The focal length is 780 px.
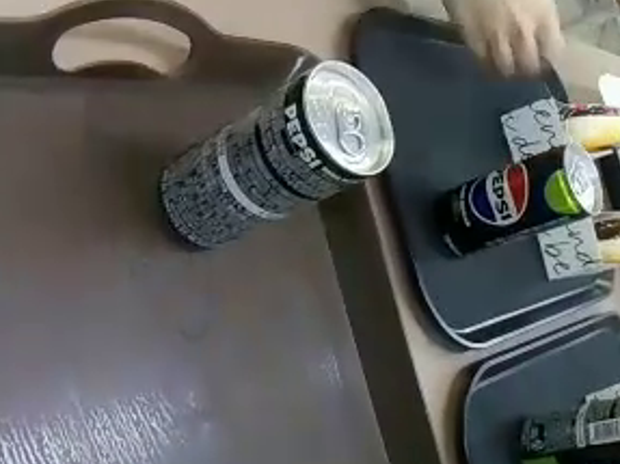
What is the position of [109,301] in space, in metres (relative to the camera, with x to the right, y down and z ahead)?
(-0.094, 0.030, 0.356)

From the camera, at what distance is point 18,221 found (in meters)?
0.336

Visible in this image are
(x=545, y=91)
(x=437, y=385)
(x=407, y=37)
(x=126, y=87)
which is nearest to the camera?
(x=126, y=87)

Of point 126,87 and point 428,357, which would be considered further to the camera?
point 428,357

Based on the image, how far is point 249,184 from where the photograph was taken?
340 mm

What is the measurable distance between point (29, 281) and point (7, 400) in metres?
0.053

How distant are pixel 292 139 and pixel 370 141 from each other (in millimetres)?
36

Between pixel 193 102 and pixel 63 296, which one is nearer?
pixel 63 296

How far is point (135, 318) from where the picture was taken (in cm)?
36.3

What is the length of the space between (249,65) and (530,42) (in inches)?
9.06

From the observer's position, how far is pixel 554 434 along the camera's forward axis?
1.736 ft

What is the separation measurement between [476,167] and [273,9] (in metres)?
0.217

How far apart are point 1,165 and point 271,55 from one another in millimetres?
180

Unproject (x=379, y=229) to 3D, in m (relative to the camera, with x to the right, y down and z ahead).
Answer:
(0.041, -0.002, 0.471)

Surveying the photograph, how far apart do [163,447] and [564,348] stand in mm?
405

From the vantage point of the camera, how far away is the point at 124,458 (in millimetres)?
336

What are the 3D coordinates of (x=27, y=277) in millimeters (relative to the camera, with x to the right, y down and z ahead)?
(-125, 17, 331)

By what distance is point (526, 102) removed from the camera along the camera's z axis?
27.91 inches

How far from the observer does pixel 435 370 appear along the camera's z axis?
511 millimetres

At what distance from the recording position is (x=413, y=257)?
1.711 ft

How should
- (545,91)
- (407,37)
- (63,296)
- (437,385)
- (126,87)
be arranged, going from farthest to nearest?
(545,91) > (407,37) > (437,385) > (126,87) > (63,296)

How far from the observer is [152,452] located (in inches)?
13.68

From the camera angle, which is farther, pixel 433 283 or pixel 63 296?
pixel 433 283
